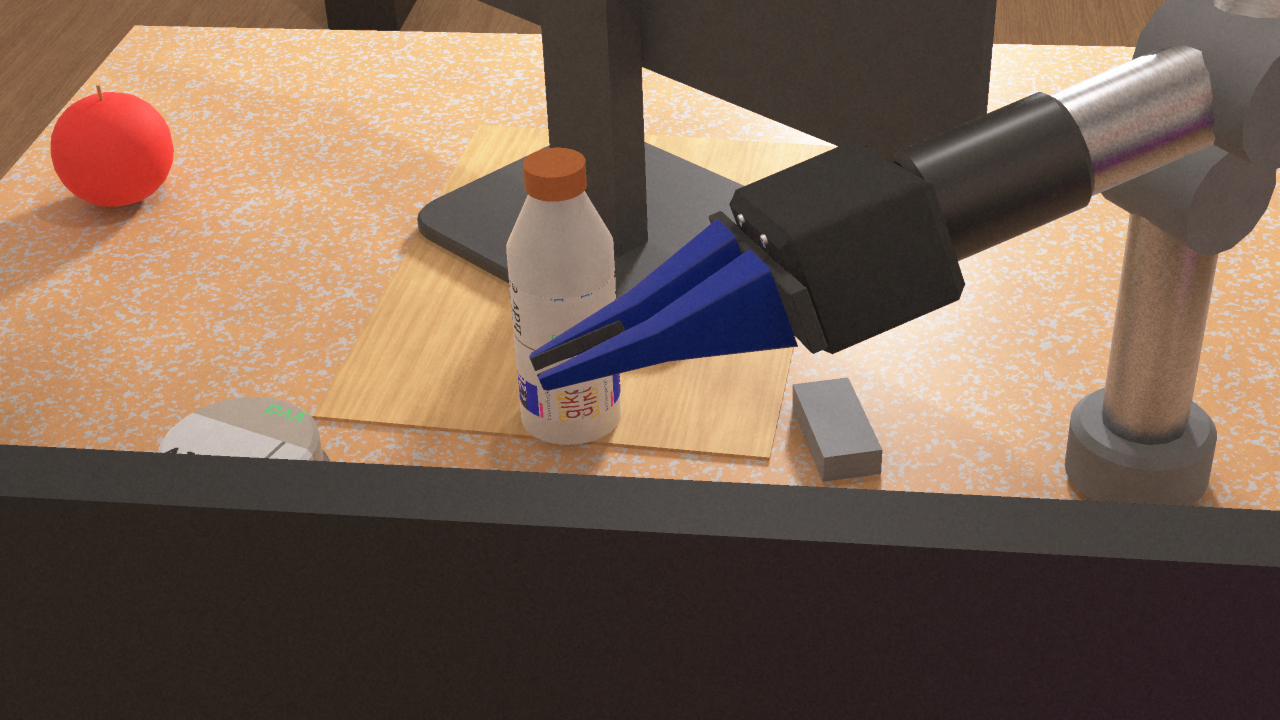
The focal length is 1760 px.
I want to know how far the monitor at [742, 60] is from the camera. Use m. -> 0.929 m.
Farther one, the block at [836, 429] or the spot at [931, 196]? -> The block at [836, 429].
Of the spot at [902, 452] and the spot at [651, 135], which lies nearer to the camera? -> The spot at [902, 452].
Distance from camera to the bottle at [560, 294]: does it exceed 2 m? -> No.
camera distance: the spot at [307, 393] less than the spot at [203, 136]? -> Yes.
The spot at [1179, 415] — depth in m? -> 0.832 m.
Guess how far the spot at [591, 96] is from the lens. Use m. -> 0.992 m.
What distance is there between the spot at [307, 393] and the block at [836, 429] in m? -> 0.288 m.
